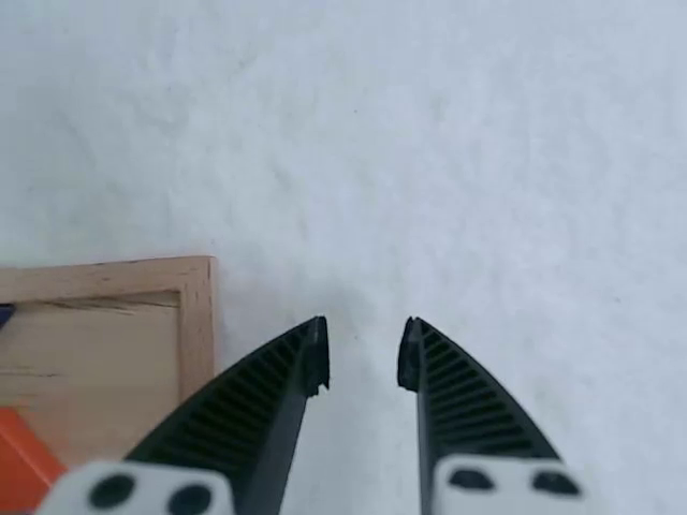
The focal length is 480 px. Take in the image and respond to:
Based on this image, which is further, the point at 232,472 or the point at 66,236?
the point at 66,236

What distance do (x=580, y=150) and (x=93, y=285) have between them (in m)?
0.155

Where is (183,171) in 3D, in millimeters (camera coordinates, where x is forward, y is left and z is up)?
(151, 53, 27)

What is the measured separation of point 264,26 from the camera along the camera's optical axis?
0.502ft

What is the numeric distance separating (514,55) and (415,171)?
4.9 centimetres

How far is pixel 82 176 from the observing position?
150 mm

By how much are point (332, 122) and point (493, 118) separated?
51mm

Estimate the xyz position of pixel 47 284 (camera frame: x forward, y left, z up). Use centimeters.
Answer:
(14.5, 9.2, -0.8)

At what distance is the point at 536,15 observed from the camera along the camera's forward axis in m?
0.155

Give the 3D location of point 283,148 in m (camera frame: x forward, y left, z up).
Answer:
(0.152, 0.022, 0.034)

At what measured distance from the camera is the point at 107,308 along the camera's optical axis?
14.6cm

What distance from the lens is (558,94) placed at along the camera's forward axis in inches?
6.06

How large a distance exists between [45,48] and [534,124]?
0.509 ft

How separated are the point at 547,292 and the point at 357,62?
93mm

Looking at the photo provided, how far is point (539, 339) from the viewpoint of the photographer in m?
0.151

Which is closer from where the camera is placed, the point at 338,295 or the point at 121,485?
the point at 121,485

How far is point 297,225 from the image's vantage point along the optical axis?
151 millimetres

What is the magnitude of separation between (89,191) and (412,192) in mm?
100

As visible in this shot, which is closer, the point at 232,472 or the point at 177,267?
the point at 232,472

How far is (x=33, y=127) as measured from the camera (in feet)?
0.493

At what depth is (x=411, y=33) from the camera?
0.505ft
